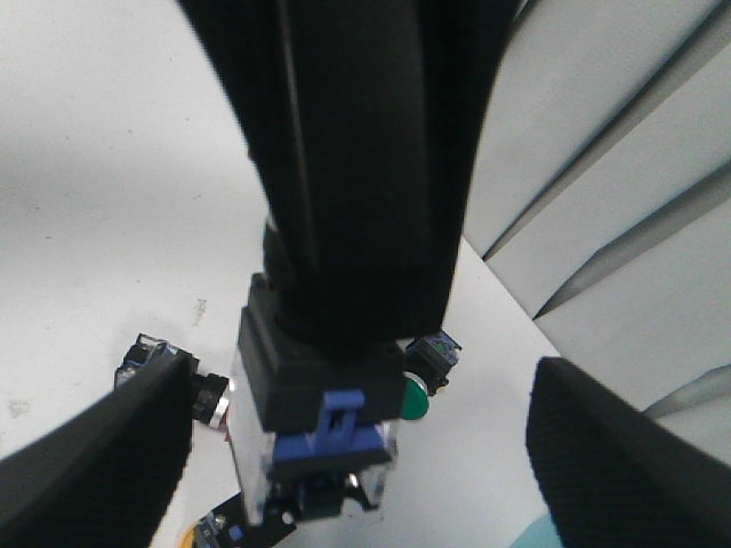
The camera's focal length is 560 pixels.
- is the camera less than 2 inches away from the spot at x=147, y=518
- No
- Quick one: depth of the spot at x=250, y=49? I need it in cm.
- 6.7 centimetres
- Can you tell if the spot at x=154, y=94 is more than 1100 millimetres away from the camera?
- No
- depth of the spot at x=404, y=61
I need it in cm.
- 7.2 centimetres
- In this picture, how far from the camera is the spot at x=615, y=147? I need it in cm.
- 45.3 centimetres
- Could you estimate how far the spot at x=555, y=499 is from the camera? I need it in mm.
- 106 millimetres
